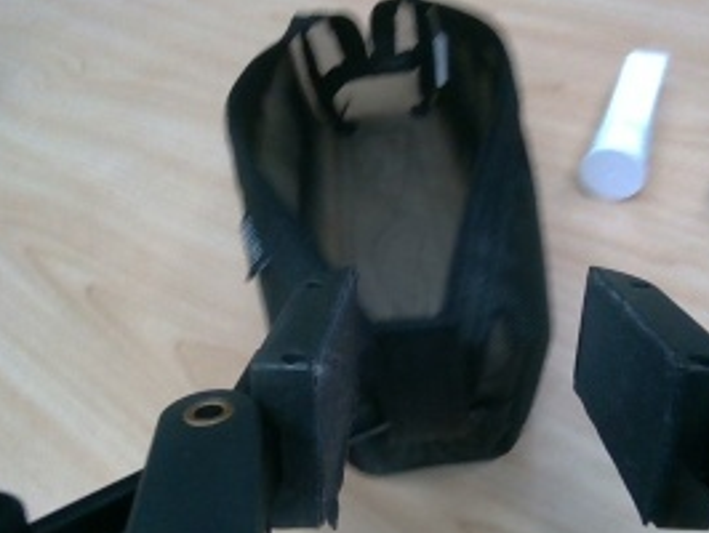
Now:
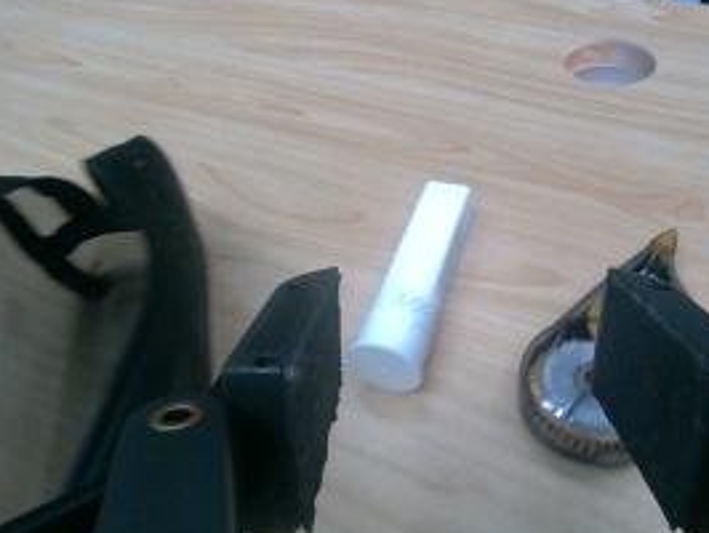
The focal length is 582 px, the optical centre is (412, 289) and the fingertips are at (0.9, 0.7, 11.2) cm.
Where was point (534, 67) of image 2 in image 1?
out of view
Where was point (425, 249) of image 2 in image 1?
[639, 93]
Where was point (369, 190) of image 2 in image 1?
[563, 70]
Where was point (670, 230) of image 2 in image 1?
out of view
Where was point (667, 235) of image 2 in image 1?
out of view
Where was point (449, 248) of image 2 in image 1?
[657, 97]
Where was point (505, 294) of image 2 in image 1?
[698, 140]
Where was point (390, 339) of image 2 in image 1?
[623, 146]
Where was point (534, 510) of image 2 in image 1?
out of view
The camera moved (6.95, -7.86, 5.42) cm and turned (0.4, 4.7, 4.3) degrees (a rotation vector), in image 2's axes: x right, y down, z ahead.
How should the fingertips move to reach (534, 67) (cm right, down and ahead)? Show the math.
Match in image 1: out of view, so can't triangulate
Depth: about 32.9 cm
Right of the camera = (x - centre x) * depth / focal length = (534 - 412) * 32.9 / 582 = 6.9 cm
Down from the camera = (y - centre y) * depth / focal length = (67 - 289) * 32.9 / 582 = -12.5 cm
From the fingertips = (right, down, depth) - fingertips = (6.9, -12.5, 32.9) - (0.9, 0.7, 11.2) = (6.0, -13.2, 21.7) cm
Between the fingers? no
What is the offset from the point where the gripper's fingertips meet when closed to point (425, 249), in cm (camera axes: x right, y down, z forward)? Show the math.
Match in image 1: (639, 93)
Lens distortion: small
With the camera's turn undone = (639, 93) rotated by (-0.4, -4.7, -4.3) degrees = (571, 88)
Parallax in y = 88 - 249 = -161 px
Pixels from centre = 88 - 289 = -201 px
Depth = (focal length * move down - pixels from centre * move ahead) / parallax = (582 * (-7.86) - (-201) * 5.42) / (-161) = (-4574.52 - (-1089.42)) / (-161) = -3485.1 / (-161) = 21.6 cm
Right of the camera = (x - centre x) * depth / focal length = (425 - 412) * 21.6 / 582 = 0.5 cm
Down from the camera = (y - centre y) * depth / focal length = (249 - 289) * 21.6 / 582 = -1.5 cm
From the fingertips = (right, down, depth) - fingertips = (0.5, -1.5, 21.6) - (0.9, 0.7, 11.2) = (-0.4, -2.2, 10.4) cm
Between the fingers? no
